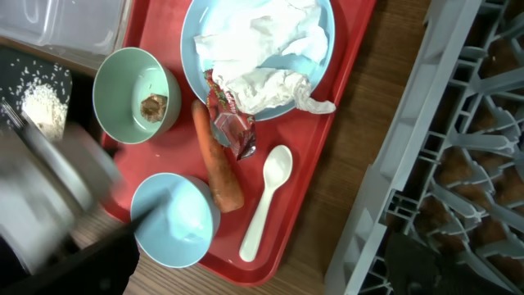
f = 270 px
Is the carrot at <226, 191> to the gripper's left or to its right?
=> left
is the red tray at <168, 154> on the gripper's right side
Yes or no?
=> no
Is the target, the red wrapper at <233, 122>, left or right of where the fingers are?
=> left
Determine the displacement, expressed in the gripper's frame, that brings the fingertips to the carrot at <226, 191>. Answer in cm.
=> 4 cm left, 11 cm down, 19 cm forward
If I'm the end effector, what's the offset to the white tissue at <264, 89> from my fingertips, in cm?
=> 0 cm right, 1 cm up, 21 cm forward
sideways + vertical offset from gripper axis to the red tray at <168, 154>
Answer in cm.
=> 13 cm left, 9 cm down
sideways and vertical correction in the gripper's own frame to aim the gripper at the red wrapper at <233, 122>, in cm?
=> 3 cm left, 3 cm down
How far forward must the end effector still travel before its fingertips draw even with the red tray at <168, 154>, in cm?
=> 26 cm
